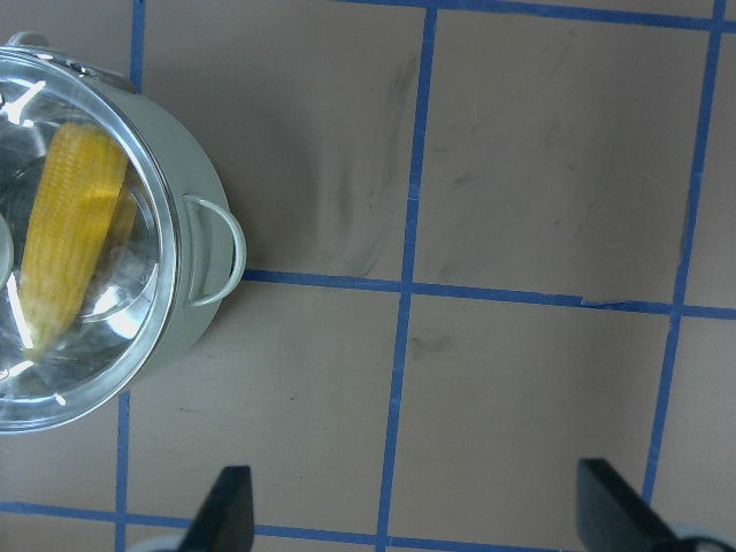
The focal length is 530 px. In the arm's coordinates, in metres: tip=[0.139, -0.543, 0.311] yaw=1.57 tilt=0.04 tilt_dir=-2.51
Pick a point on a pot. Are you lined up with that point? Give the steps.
Pot: at (87, 322)
Going straight down, the gripper lands at: (393, 319)
Gap right in the picture ≈ -0.230 m
Gap up in the picture ≈ 0.012 m
Picture right, in the arm's axes = (cos(yaw), sin(yaw)) = (cos(1.57), sin(1.57)) = (0.001, 1.000)
Picture up, in the arm's axes = (-sin(yaw), cos(yaw)) = (-1.000, 0.001)
Move = gap right × picture right + gap up × picture up = -0.230 × (0.001, 1.000) + 0.012 × (-1.000, 0.001) = (-0.012, -0.230) m
Goal = tip + move = (0.139, -0.543) + (-0.012, -0.230) = (0.127, -0.773) m
Length of the move = √((-0.012)² + (-0.230)²) = 0.230 m
Lined up (within 0.02 m)? 0.230 ≥ 0.02, so no
